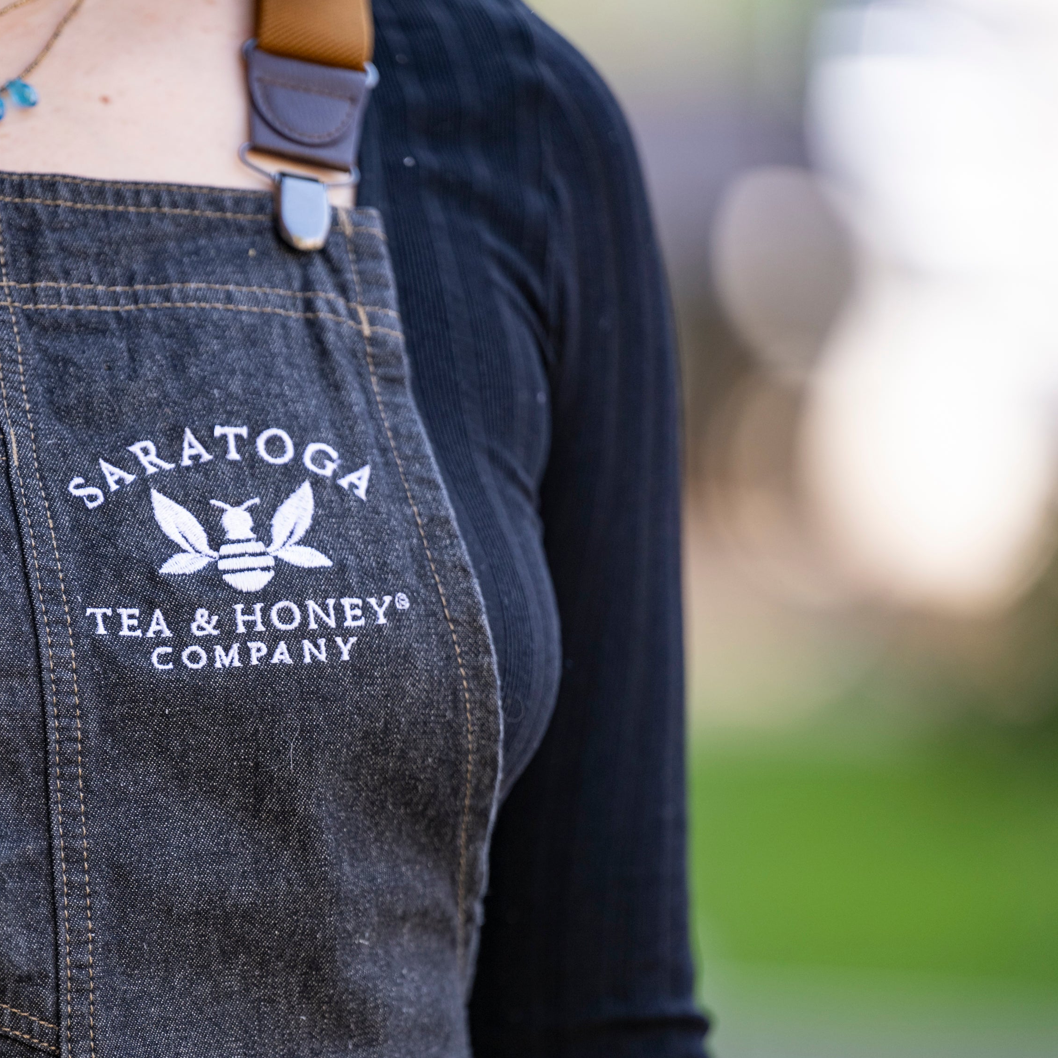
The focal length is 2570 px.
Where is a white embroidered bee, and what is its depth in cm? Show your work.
Location: (240, 539)
Edges: (164, 532), (332, 560)
Size in pixels = √((332 − 164)² + (560 − 532)²) = 170 px
True size ≈ 5.2 cm
Depth = focal length × true size ÷ size in pixels = 2570 × 5.2 ÷ 170 = 78.6 cm
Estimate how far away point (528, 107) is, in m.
0.913
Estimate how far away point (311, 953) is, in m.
0.781
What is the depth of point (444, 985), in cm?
82.8
